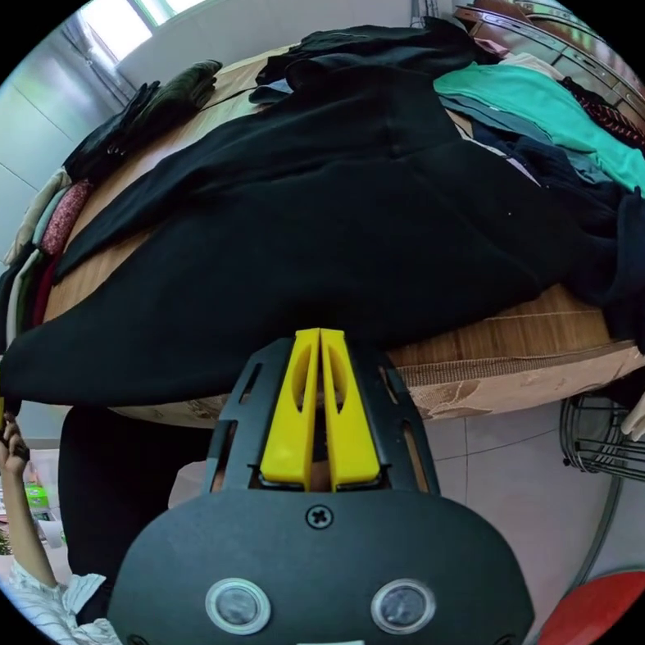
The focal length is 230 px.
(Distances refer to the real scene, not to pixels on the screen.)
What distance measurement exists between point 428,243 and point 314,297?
110mm

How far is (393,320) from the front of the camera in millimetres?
163

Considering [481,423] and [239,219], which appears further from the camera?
[481,423]

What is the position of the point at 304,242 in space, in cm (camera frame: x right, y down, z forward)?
(-1.7, -7.6, 21.0)

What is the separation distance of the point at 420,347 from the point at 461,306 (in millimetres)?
46

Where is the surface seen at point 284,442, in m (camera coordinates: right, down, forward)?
(-0.012, 0.037, 0.064)

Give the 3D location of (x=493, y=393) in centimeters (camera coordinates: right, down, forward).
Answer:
(16.7, 6.6, 17.7)

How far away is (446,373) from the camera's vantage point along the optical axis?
16.4 cm

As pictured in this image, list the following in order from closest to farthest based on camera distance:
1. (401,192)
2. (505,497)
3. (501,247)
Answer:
(501,247) → (401,192) → (505,497)

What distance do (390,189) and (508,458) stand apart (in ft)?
3.031

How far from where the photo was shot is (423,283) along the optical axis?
0.548 feet

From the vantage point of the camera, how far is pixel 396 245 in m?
0.187

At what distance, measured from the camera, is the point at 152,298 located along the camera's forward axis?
0.766 feet

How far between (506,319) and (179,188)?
1.387 feet

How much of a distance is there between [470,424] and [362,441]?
0.837 m

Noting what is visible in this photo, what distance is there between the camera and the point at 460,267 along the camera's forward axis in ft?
0.537

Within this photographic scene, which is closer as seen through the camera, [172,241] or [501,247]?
[501,247]

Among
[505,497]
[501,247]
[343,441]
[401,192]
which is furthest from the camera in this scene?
[505,497]

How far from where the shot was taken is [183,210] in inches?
10.72

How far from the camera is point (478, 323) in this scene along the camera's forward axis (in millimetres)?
168

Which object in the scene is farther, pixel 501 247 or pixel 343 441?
pixel 501 247

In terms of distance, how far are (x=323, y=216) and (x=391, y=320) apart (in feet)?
0.415

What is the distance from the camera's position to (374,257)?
18.8cm
